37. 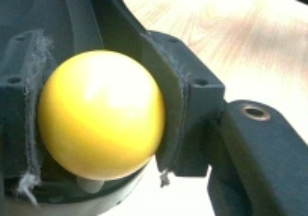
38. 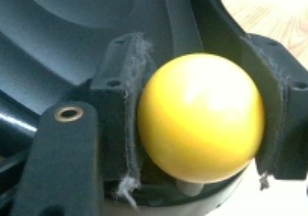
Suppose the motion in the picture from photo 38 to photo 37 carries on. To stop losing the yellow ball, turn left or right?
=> Left.
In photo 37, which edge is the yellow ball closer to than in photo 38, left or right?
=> Left.
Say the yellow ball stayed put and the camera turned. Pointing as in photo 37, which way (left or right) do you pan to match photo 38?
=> Left.
